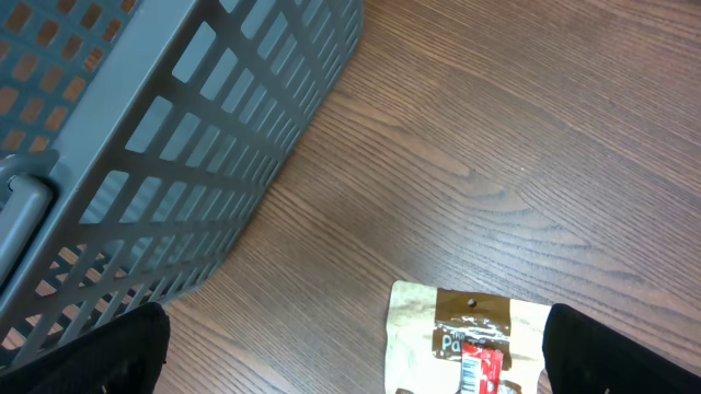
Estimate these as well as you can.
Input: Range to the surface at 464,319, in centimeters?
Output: 33.7 cm
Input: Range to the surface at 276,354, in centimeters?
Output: 37.3 cm
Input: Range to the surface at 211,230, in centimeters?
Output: 28.4 cm
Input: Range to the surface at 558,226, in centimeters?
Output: 35.0 cm
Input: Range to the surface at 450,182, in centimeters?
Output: 36.6 cm
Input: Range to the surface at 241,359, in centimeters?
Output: 37.7 cm
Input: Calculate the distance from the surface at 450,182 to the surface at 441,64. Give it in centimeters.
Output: 12.8 cm
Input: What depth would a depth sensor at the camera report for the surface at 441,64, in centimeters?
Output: 38.0 cm
